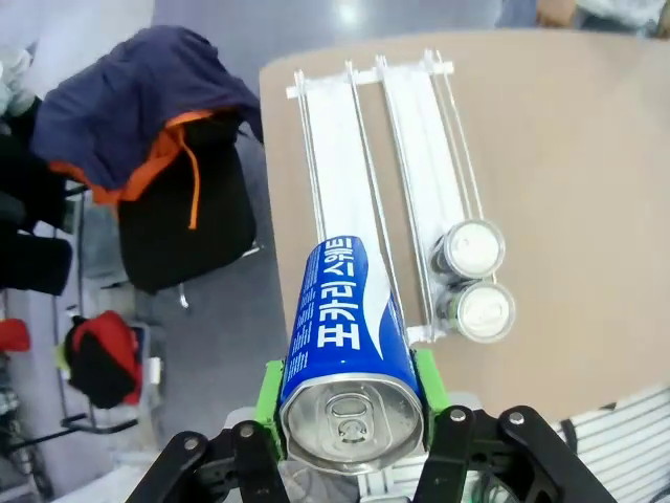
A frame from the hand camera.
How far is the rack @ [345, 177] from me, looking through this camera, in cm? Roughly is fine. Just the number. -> 49
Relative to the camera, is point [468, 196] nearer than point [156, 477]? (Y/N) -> N
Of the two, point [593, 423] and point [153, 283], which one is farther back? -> point [153, 283]
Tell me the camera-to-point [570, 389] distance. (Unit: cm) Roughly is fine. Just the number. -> 44
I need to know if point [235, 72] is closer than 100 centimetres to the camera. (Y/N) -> N
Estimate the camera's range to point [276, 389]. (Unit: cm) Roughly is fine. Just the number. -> 12
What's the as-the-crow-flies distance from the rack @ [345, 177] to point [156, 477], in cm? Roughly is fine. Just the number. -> 45
